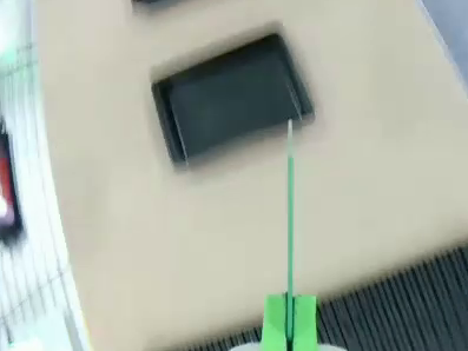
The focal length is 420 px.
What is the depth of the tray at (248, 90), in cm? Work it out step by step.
Actual span ~ 18.8 cm
Edge pixels: (160, 122), (296, 74)
Span in the image = sqrt((296 - 160)**2 + (122 - 74)**2) = 144 px
Depth = focal length * actual span / span in the image = 420 * 18.8 / 144 = 54.8 cm
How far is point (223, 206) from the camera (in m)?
0.533
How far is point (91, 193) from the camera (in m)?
0.561
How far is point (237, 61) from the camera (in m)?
0.556
